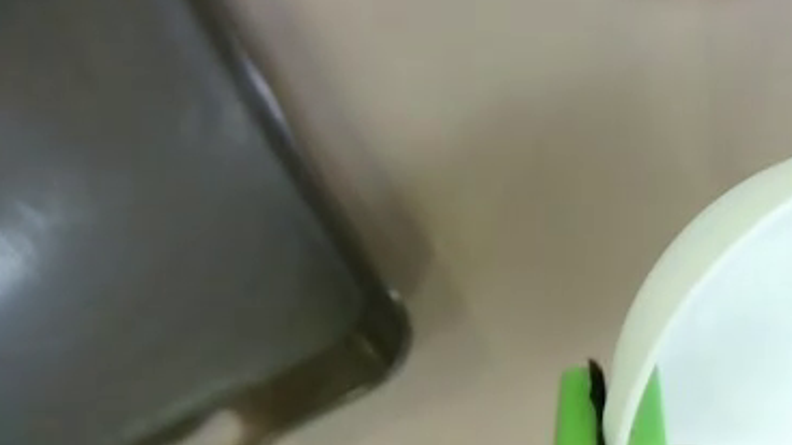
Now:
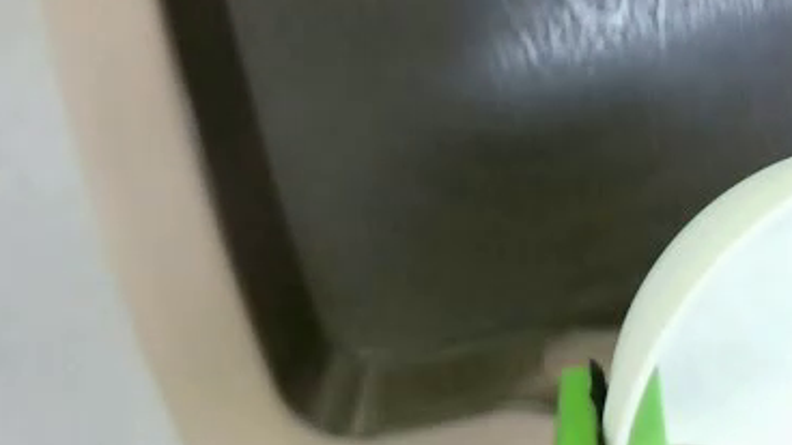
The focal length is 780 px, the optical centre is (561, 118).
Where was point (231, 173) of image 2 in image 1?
out of view
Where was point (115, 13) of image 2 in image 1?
out of view
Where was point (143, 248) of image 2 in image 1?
out of view
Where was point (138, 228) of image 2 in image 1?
out of view
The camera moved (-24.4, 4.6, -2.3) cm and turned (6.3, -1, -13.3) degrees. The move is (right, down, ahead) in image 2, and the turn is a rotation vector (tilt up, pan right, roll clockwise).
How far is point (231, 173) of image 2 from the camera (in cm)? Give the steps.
Same point in image 1: out of view, so can't triangulate
Depth by eye: about 27.1 cm
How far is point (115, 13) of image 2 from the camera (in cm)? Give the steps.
Same point in image 1: out of view, so can't triangulate
Depth by eye: about 26.1 cm
